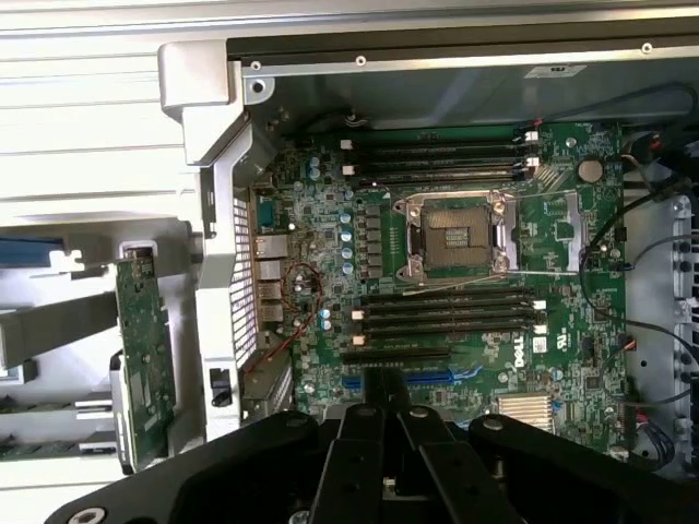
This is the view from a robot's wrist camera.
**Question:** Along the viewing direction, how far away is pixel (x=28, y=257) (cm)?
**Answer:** 29.9cm.

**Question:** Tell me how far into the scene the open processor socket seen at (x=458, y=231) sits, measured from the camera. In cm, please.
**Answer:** 35.5cm.

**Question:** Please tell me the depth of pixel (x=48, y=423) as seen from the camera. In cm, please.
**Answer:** 37.2cm.

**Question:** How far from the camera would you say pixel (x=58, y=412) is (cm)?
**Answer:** 35.4cm.

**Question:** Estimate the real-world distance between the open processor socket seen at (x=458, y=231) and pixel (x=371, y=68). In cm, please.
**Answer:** 18.3cm.

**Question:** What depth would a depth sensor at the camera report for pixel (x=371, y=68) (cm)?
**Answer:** 20.4cm.

